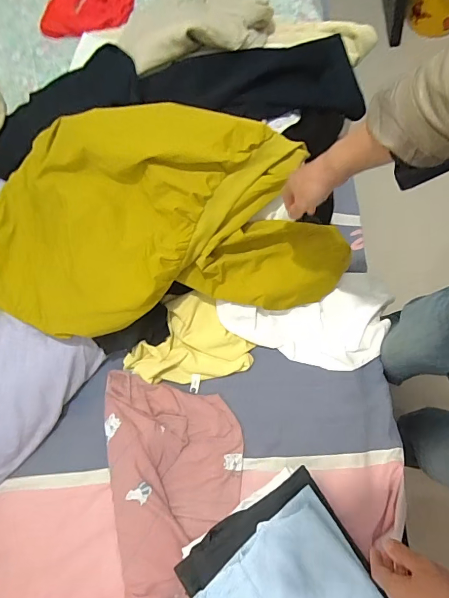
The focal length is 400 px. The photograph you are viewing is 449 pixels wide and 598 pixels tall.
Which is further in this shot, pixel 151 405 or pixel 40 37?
pixel 40 37

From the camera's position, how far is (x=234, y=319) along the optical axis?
745 mm

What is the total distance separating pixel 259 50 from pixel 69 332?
579 millimetres

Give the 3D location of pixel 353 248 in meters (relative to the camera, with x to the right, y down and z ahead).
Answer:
(0.280, -0.109, 0.843)

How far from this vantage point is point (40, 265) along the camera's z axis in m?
0.718

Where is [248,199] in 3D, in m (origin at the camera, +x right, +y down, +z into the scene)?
(0.041, -0.162, 0.655)

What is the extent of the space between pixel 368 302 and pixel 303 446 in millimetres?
305

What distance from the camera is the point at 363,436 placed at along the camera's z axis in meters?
0.726

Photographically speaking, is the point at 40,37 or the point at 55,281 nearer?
the point at 55,281

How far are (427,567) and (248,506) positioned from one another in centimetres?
34.6

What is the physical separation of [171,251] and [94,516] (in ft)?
1.683

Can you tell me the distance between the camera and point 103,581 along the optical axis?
0.712 meters

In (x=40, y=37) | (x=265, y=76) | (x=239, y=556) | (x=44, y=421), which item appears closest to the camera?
(x=239, y=556)

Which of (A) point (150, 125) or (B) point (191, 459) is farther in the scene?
(B) point (191, 459)

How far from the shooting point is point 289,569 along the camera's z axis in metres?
0.584

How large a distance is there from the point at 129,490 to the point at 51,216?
19.50 inches

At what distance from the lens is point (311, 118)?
0.708 metres

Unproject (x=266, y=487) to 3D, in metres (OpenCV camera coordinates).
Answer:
(0.077, 0.338, 0.702)

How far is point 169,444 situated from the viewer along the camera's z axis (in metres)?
0.730

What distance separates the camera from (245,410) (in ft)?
2.462

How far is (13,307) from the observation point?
74.9cm

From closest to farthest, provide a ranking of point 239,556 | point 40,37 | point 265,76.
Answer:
point 239,556, point 265,76, point 40,37

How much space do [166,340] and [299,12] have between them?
0.772 m
